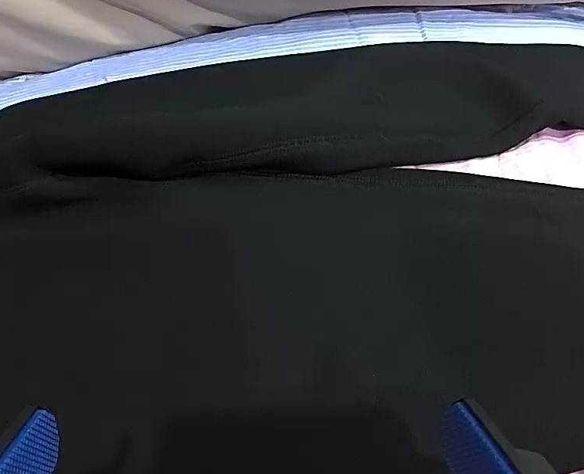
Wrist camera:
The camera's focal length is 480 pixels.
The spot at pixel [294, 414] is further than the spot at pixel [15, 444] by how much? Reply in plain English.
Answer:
From the camera, the spot at pixel [294, 414] is more distant than the spot at pixel [15, 444] by 0.093 m.
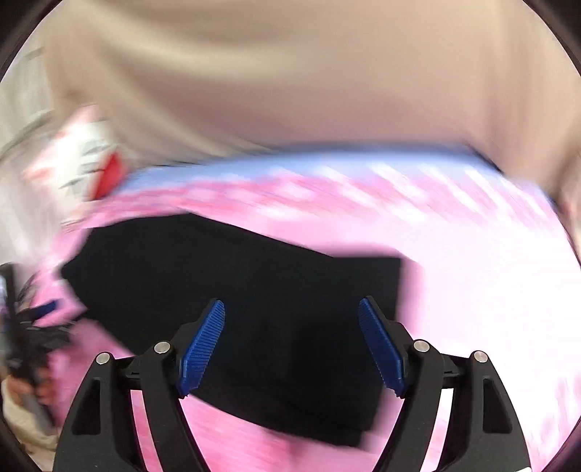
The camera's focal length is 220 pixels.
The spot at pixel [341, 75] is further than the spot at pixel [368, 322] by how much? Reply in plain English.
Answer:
From the camera, the spot at pixel [341, 75] is more distant than the spot at pixel [368, 322] by 0.154 m.
